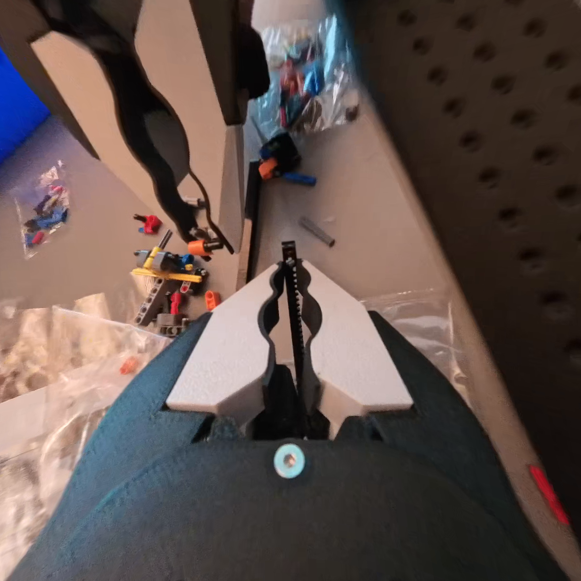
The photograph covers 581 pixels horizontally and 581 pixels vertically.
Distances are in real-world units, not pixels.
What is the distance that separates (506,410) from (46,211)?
0.440m

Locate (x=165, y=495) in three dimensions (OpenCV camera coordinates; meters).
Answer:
(-0.022, 0.037, 0.045)

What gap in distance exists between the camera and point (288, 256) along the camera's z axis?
14.2 centimetres

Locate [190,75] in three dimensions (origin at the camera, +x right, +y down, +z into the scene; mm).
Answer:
(-37, -80, 91)

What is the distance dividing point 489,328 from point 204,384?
14.0cm

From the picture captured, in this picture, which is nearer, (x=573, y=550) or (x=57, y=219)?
(x=573, y=550)

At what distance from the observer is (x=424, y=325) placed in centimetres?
14.6

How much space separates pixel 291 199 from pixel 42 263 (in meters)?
0.294

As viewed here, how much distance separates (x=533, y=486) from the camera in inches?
4.87

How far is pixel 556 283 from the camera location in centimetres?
11.0

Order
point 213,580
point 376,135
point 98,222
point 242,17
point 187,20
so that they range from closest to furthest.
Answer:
point 213,580 < point 187,20 < point 242,17 < point 376,135 < point 98,222

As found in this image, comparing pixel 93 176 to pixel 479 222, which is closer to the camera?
pixel 479 222

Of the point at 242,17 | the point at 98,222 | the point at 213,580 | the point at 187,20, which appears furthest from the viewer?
the point at 98,222

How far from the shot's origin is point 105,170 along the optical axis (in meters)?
0.252

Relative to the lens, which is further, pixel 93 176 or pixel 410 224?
pixel 93 176

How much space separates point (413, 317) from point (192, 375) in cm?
12.9

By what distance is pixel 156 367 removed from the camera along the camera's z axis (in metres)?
0.073

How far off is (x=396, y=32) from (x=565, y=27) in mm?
79

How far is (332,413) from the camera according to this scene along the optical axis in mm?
70

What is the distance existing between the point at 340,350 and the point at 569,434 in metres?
0.120

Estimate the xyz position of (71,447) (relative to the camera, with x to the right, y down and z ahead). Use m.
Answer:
(-0.171, 0.123, 0.196)

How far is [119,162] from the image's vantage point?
11.5cm

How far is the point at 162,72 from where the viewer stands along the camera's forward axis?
92 mm
